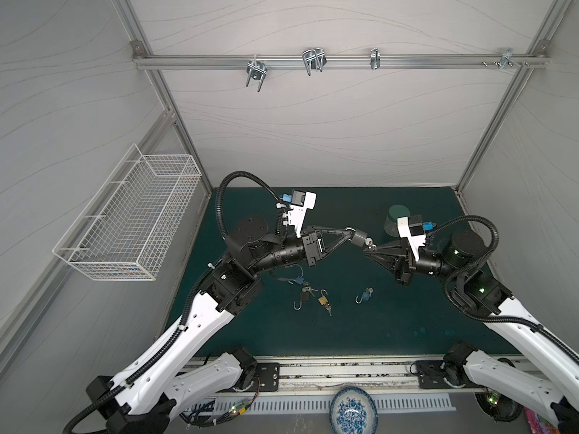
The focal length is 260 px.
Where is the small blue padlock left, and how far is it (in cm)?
(299, 280), 94.0 cm
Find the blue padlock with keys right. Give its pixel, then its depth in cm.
(366, 295), 90.3 cm
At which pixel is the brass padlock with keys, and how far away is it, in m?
(323, 301), 0.892 m
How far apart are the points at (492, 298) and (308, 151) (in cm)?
83.7
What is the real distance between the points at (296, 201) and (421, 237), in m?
0.252
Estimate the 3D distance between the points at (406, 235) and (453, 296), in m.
0.151
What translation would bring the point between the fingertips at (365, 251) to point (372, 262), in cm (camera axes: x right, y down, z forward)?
1.5, 2.5, -0.3
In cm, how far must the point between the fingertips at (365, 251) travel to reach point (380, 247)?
3.5
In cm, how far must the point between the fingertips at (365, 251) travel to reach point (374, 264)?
3.6
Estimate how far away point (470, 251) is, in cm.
48.0
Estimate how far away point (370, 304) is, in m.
0.892
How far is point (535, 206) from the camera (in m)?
0.841
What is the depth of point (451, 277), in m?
0.506
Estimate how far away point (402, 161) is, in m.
1.159
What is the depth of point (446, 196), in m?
1.235
